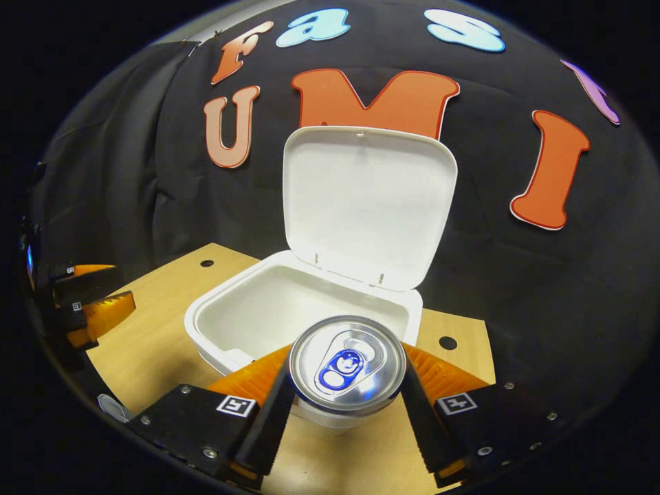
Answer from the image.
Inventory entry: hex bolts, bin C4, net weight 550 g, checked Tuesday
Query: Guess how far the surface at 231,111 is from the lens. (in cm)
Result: I'd say 48.4 cm.
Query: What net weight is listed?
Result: 550 g
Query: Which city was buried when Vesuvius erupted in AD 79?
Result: Pompeii was buried by the eruption.
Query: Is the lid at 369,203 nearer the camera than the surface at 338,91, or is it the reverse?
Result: The lid at 369,203 is nearer the lens.
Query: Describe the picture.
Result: A gripper with orange and black fingers holds a silver-topped drink can in front of an open white bin on a wooden table, with colourful letters on a black backdrop behind.
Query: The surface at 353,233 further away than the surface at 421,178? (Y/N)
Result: Y
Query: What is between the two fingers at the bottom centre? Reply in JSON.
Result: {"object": "drink can"}
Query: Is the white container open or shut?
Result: Open, lid raised
